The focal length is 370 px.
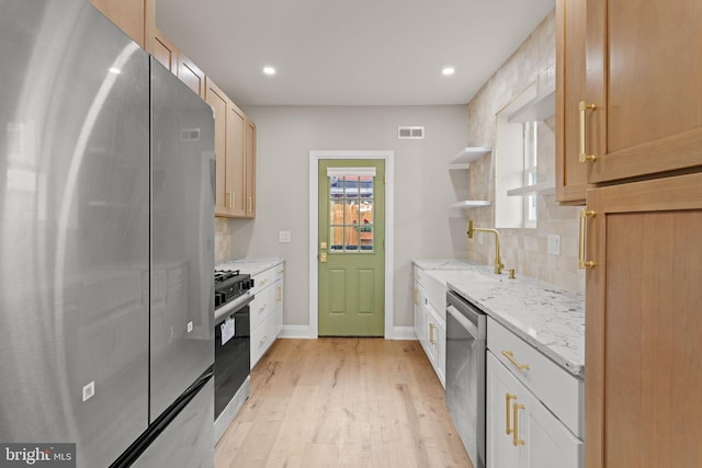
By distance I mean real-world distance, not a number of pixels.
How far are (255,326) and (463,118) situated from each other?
122 inches

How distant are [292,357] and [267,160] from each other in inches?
84.9

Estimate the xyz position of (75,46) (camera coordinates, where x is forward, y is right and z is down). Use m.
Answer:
(0.69, -0.51, -0.35)

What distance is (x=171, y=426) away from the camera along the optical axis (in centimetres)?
106

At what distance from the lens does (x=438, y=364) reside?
2.83 metres

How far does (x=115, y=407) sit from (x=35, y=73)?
2.22 feet

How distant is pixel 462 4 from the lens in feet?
7.44

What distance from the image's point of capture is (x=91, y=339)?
2.39 ft

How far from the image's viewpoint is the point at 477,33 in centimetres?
261

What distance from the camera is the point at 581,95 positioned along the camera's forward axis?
1.25 meters

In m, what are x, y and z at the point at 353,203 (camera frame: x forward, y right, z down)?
(4.21, 0.03, -0.35)

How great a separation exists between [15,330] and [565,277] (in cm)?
245

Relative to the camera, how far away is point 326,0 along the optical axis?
2.23m

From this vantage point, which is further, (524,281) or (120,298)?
(524,281)

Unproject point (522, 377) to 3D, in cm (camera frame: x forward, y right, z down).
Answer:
(132, 62, 52)

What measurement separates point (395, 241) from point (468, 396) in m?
2.41

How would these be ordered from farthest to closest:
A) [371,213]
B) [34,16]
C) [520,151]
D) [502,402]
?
[371,213]
[520,151]
[502,402]
[34,16]

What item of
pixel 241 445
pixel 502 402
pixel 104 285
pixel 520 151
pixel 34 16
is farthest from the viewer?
pixel 520 151

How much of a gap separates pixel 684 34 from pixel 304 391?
288cm

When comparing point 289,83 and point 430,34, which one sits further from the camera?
point 289,83

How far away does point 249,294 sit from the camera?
2684mm

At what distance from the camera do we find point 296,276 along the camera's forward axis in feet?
13.8

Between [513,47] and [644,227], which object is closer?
[644,227]
